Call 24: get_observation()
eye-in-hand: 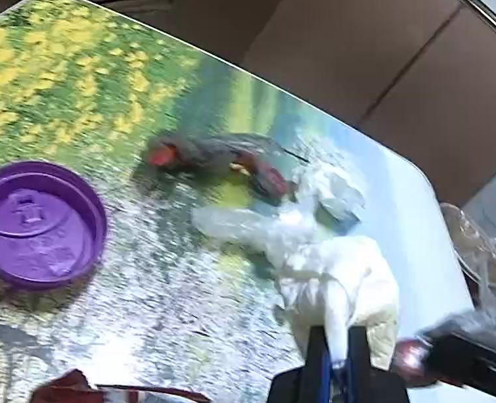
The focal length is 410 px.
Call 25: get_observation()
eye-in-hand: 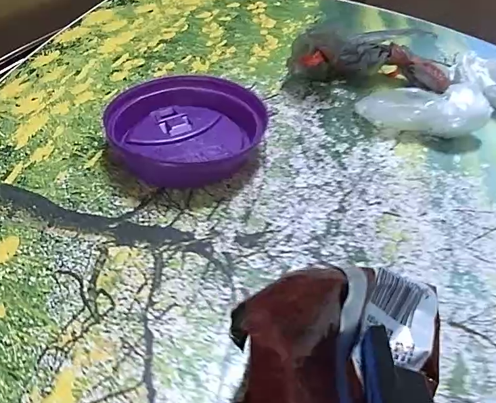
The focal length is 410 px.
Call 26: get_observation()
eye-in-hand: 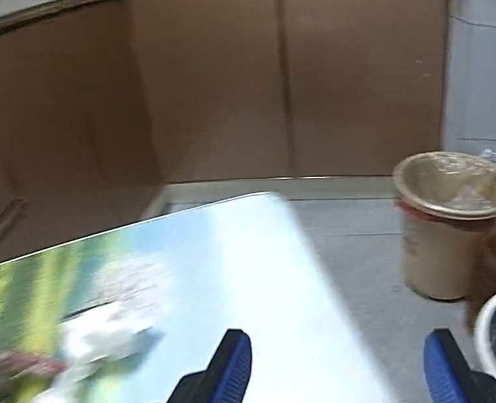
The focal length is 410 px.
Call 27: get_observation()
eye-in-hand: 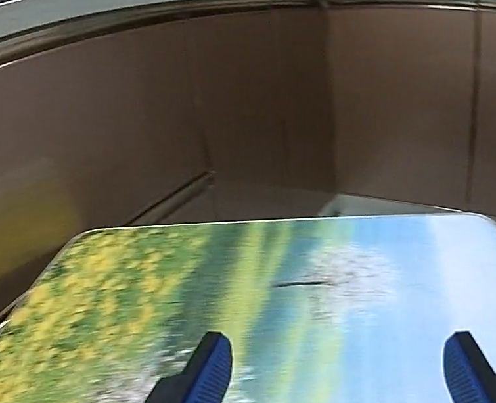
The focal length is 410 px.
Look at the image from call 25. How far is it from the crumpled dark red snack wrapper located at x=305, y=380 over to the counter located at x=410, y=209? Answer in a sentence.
The distance of the crumpled dark red snack wrapper located at x=305, y=380 from the counter located at x=410, y=209 is about 0.138 metres.

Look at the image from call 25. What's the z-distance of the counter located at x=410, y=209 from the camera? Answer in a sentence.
Measured from the camera, the counter located at x=410, y=209 is 0.194 metres away.

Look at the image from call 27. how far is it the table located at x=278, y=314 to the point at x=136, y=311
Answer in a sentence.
The distance from the table located at x=278, y=314 to the point at x=136, y=311 is 0.153 metres.

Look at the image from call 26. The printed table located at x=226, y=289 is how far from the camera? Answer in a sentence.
The estimated depth of the printed table located at x=226, y=289 from the camera is 0.363 metres.

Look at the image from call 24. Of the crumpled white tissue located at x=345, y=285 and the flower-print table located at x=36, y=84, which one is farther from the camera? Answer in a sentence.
When the flower-print table located at x=36, y=84 and the crumpled white tissue located at x=345, y=285 are compared by camera distance, the farther is the flower-print table.

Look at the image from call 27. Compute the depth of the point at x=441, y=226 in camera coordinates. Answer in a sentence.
The photo places the point at x=441, y=226 at a depth of 0.436 metres.

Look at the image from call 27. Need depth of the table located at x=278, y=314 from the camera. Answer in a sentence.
The table located at x=278, y=314 sits 0.362 metres from the camera.

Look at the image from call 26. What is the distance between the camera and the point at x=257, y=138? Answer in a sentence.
Along the camera's viewing axis, the point at x=257, y=138 is 1.231 metres out.

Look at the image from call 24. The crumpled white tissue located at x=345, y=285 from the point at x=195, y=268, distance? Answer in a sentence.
The straight-line distance between the crumpled white tissue located at x=345, y=285 and the point at x=195, y=268 is 0.152 metres.

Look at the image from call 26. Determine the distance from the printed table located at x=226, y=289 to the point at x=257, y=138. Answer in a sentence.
The point at x=257, y=138 lies at a distance from the printed table located at x=226, y=289 of about 0.910 metres.

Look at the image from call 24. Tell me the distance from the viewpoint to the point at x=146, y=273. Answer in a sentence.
In camera coordinates, the point at x=146, y=273 has a depth of 0.240 metres.

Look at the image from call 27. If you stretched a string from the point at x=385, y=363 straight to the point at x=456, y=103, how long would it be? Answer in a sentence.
The point at x=456, y=103 lies at a distance from the point at x=385, y=363 of about 0.974 metres.

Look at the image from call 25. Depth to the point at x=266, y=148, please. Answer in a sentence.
The range from the camera to the point at x=266, y=148 is 0.220 metres.

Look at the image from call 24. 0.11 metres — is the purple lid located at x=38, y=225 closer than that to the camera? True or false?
false

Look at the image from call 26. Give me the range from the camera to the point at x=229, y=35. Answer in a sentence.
The point at x=229, y=35 is at a depth of 1.076 metres.

